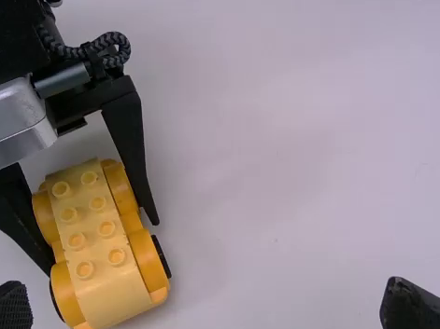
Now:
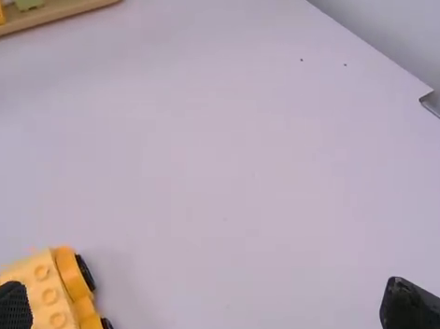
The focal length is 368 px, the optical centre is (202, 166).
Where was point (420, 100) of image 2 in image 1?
out of view
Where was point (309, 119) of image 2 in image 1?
[381, 52]
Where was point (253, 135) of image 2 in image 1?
[317, 64]
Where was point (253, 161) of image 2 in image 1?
[316, 92]
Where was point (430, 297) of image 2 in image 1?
on the gripper
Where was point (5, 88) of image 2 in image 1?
out of view
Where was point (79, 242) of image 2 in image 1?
hidden
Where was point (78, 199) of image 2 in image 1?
hidden
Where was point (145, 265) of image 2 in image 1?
[195, 188]
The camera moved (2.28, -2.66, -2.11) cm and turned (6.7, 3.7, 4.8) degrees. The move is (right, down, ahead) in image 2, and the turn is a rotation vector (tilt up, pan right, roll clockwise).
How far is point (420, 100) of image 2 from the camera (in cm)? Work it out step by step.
In image 1: out of view, so can't triangulate
Depth ≈ 37.3 cm
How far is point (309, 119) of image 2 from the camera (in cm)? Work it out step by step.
In image 1: (381, 52)
Lens distortion: small
Without the rotation = (381, 52) rotated by (-6.7, -3.7, -4.8) degrees = (340, 87)
Shift in y = 87 - 119 = -32 px
Pixels from centre = 87 - 166 = -79 px
Depth = (focal length · move down - pixels from centre · move ahead) / shift = (368 · (-2.66) - (-79) · (-2.11)) / (-32) = (-978.88 - 166.69) / (-32) = -1145.57 / (-32) = 35.8 cm
